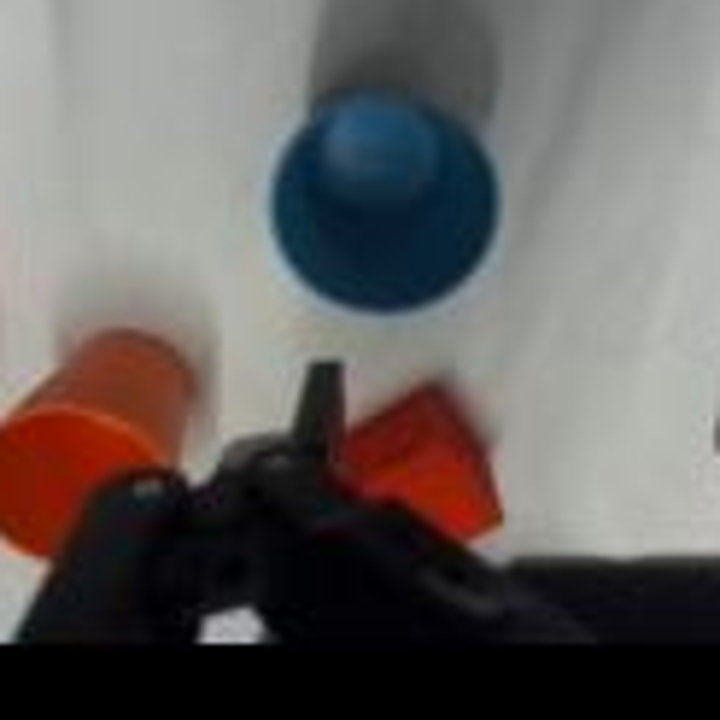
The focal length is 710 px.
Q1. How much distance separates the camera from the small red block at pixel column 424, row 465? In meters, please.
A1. 0.323 m

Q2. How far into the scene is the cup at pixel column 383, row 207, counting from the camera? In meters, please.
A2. 0.316 m

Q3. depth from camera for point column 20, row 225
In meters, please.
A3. 0.324 m

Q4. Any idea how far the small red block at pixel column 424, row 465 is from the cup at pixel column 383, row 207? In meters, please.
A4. 0.118 m

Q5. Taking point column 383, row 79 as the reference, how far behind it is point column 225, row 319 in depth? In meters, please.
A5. 0.054 m

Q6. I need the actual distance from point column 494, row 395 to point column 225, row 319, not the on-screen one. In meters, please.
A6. 0.140 m

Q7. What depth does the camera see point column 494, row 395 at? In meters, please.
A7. 0.365 m

